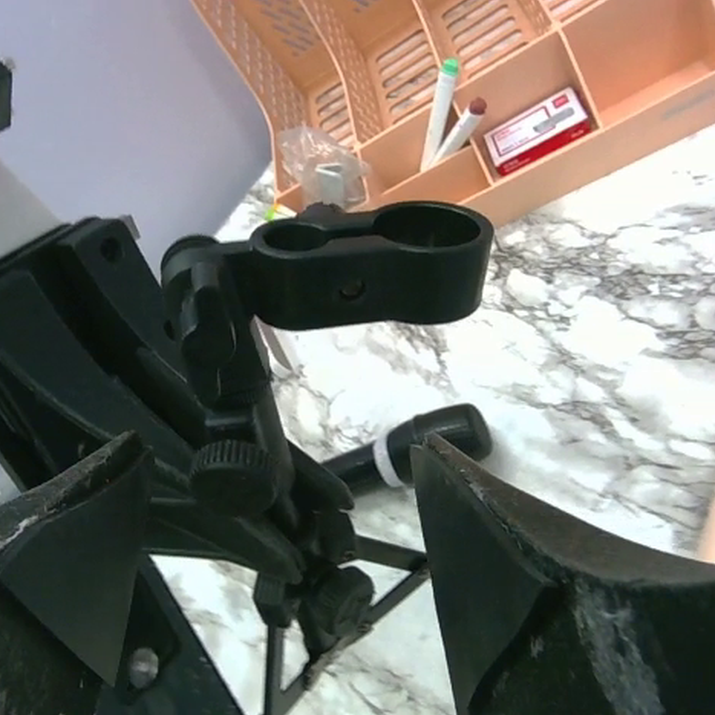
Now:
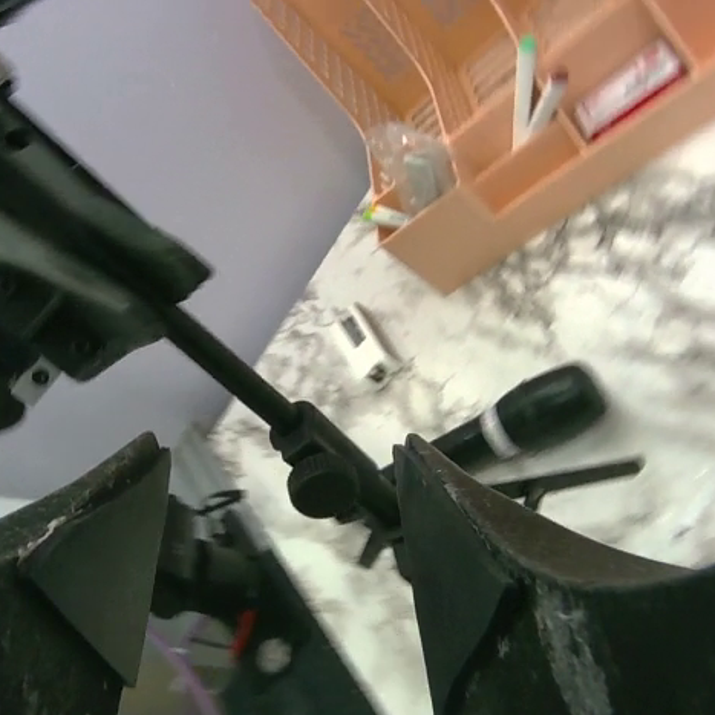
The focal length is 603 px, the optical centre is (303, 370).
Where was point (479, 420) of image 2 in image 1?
[373, 447]
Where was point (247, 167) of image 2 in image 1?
[135, 128]
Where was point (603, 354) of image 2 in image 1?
[490, 391]
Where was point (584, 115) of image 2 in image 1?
[493, 147]
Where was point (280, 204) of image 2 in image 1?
[169, 172]
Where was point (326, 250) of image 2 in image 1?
[215, 226]
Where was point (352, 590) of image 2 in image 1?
[227, 603]
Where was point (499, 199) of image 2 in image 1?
hidden
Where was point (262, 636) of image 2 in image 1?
[132, 645]
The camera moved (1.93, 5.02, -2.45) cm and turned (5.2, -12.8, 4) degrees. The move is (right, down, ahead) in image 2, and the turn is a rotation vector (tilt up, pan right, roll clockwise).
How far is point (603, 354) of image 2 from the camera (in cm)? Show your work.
In image 1: (490, 391)
Lens distortion: small
With the camera's turn undone = (490, 391) rotated by (-5.2, 12.8, -4) degrees = (657, 432)
Parallax in y = 432 - 354 = 78 px
Pixels from centre = 432 - 370 = 62 px
Depth = (focal length × move down - pixels from centre × move ahead) / parallax = (603 × 5.02 - 62 × (-2.45)) / 78 = (3027.06 - (-151.9)) / 78 = 3178.96 / 78 = 40.8 cm
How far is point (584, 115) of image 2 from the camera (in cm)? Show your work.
In image 1: (493, 147)
Lens distortion: small
With the camera's turn undone = (493, 147) rotated by (-5.2, 12.8, -4) degrees = (630, 171)
Parallax in y = 171 - 115 = 56 px
Pixels from centre = 171 - 370 = -199 px
Depth = (focal length × move down - pixels from centre × move ahead) / parallax = (603 × 5.02 - (-199) × (-2.45)) / 56 = (3027.06 - 487.55) / 56 = 2539.51 / 56 = 45.3 cm
